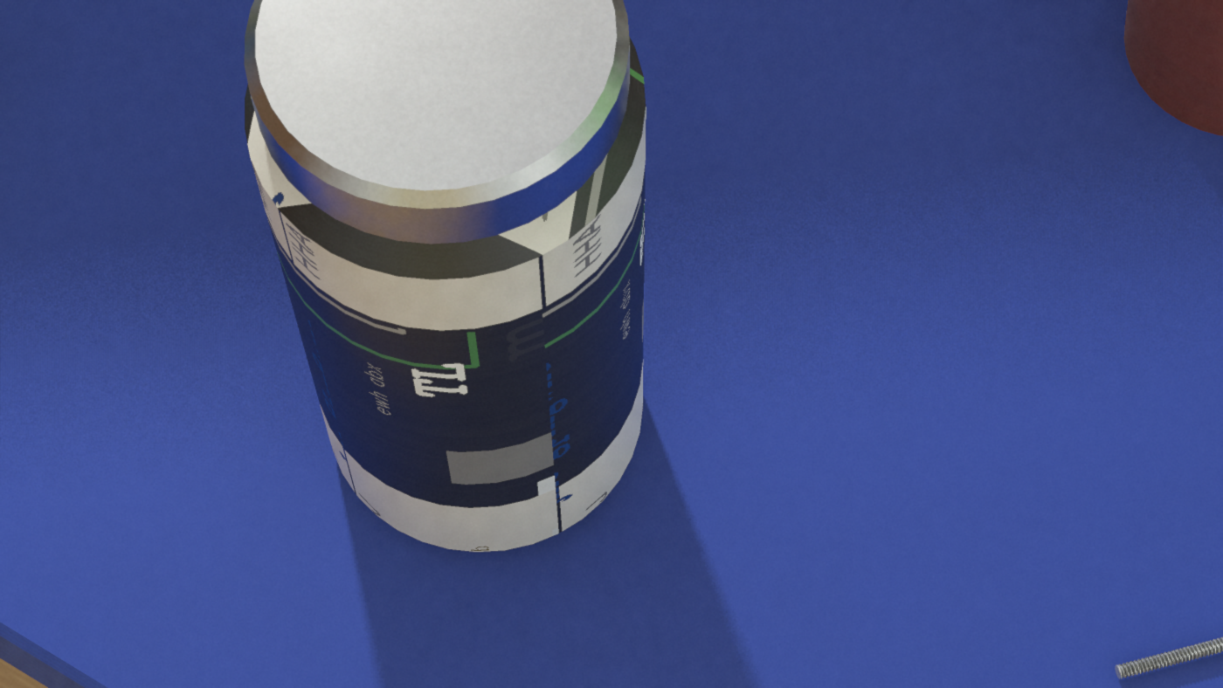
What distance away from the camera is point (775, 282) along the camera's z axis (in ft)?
1.68

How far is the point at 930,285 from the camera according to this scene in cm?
51.0

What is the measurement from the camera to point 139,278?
51.2 centimetres

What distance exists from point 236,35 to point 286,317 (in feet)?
0.24

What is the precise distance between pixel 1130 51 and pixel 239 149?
0.20m

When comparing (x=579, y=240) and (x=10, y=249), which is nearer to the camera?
(x=579, y=240)

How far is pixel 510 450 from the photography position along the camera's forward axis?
43.4cm

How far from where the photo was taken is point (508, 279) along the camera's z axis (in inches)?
14.80

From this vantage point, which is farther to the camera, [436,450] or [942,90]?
[942,90]

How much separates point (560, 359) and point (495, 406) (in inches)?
0.60

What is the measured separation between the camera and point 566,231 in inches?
14.74

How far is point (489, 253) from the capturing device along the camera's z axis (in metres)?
0.37

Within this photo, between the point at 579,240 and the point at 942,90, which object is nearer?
the point at 579,240

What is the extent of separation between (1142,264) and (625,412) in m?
0.13

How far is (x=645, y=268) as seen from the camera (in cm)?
51.2

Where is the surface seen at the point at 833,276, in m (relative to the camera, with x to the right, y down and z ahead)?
(0.048, -0.015, 0.511)

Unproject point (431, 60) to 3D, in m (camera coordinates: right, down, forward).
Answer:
(-0.028, -0.044, 0.366)
